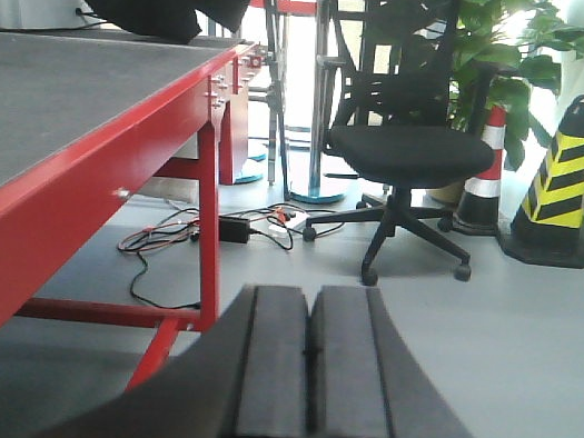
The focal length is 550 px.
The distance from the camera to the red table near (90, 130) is 0.68 m.
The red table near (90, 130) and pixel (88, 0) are 0.88 m apart.
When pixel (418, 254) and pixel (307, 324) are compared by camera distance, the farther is pixel (418, 254).
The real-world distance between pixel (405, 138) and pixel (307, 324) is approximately 1.84 m.
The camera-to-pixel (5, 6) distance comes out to 1.47 m.
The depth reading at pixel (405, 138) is 1.88 m.
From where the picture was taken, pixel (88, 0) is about 1.39 m away.
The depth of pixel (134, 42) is 1.42 m.
